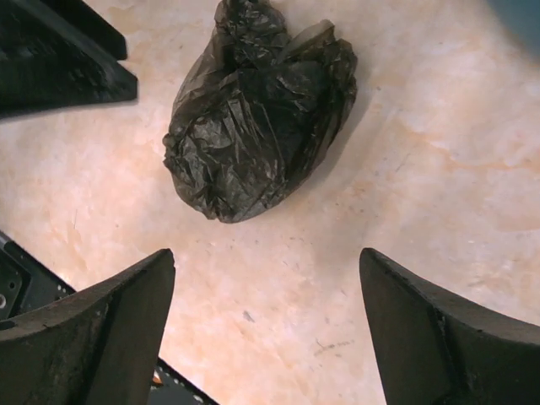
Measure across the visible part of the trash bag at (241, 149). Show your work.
Physical span ≈ 14.0 cm
Endpoints: (210, 219), (293, 38)
Span in the image = sqrt((293 - 210)^2 + (219 - 38)^2) = 199 px
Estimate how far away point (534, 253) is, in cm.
23.0
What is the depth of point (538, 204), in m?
0.229
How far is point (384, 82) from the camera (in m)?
0.259
